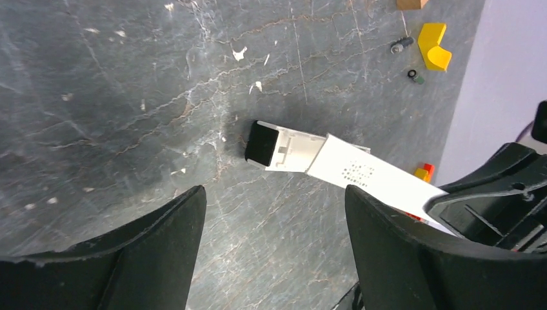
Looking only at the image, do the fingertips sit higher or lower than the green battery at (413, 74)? lower
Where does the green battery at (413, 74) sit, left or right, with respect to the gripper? right
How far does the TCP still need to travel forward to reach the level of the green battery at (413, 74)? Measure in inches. 9.0
